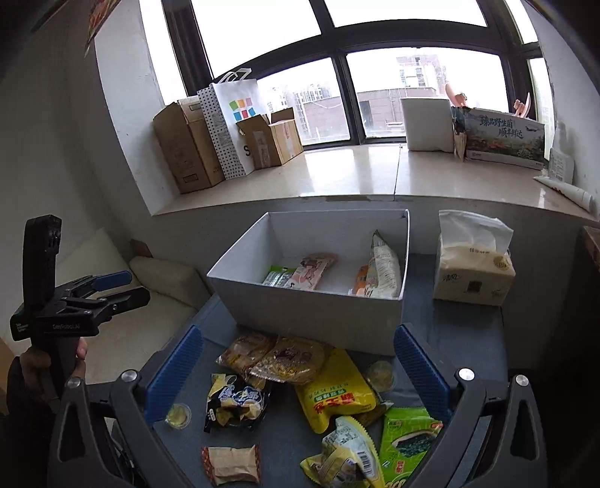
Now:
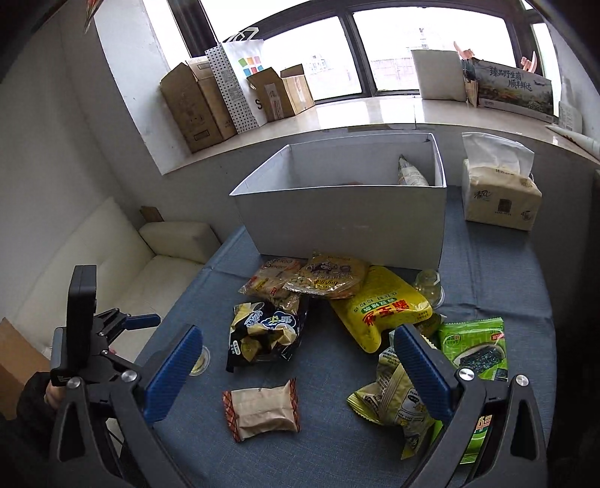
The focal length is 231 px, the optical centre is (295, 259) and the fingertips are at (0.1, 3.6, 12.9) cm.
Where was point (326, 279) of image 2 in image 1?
[288, 366]
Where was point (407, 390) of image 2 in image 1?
[341, 464]
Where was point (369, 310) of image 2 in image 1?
[320, 400]
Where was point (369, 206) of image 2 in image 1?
[329, 308]
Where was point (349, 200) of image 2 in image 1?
[312, 301]
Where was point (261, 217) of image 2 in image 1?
[236, 297]
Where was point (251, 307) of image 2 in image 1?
[225, 379]
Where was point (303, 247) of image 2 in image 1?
[274, 324]
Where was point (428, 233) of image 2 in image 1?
[384, 330]
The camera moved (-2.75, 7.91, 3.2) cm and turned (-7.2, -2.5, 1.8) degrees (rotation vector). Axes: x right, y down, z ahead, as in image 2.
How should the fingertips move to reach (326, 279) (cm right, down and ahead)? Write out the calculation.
In image 1: (288, 366)
Lens distortion: too large to triangulate
Depth: about 25.4 cm
Right of the camera = (x - centre x) * depth / focal length = (326 - 295) * 25.4 / 231 = 3.4 cm
Down from the camera = (y - centre y) * depth / focal length = (279 - 259) * 25.4 / 231 = 2.2 cm
From the fingertips = (right, down, depth) - fingertips = (3.4, 2.2, 25.4) - (0.1, 3.6, 12.9) = (3.3, -1.4, 12.5) cm
Would closing now pinch that exact spot? no
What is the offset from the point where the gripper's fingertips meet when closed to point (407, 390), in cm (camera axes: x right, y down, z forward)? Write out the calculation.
In image 1: (341, 464)
Lens distortion: too large to triangulate
Depth: about 12.5 cm
Right of the camera: about 7.6 cm
Down from the camera: about 8.9 cm
From the fingertips = (right, down, depth) - fingertips = (7.6, 8.9, 12.5) - (0.1, 3.6, 12.9) = (7.5, 5.3, -0.4) cm
Would closing now pinch that exact spot? no
